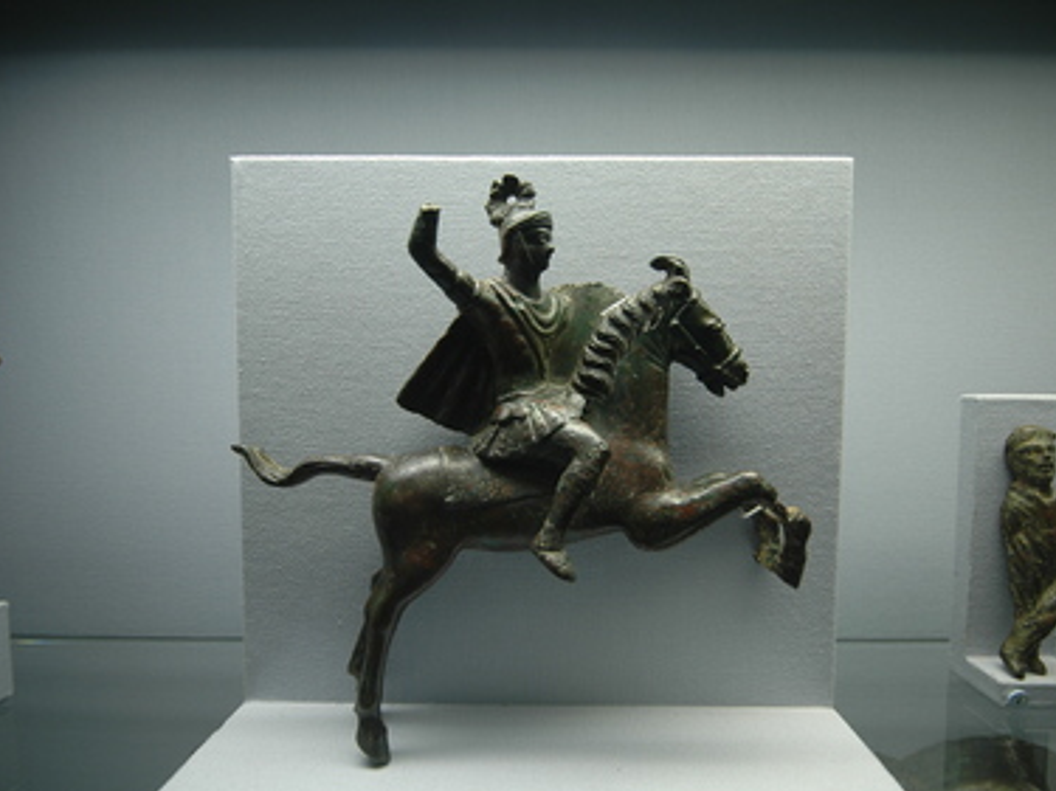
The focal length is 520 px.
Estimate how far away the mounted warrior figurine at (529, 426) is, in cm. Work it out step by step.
Edge pixels: (246, 468), (690, 274)
Actual span ≈ 21.4 cm
Span in pixels = √((690 − 246)² + (468 − 274)²) = 485 px
Distance = focal length × actual span / span in pixels = 520 × 21.4 / 485 = 22.9 cm
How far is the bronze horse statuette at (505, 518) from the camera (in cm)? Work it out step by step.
Edge pixels: (356, 719), (810, 521)
Actual span ≈ 21.9 cm
Span in pixels = √((810 − 356)² + (719 − 521)²) = 495 px
Distance = focal length × actual span / span in pixels = 520 × 21.9 / 495 = 23.0 cm
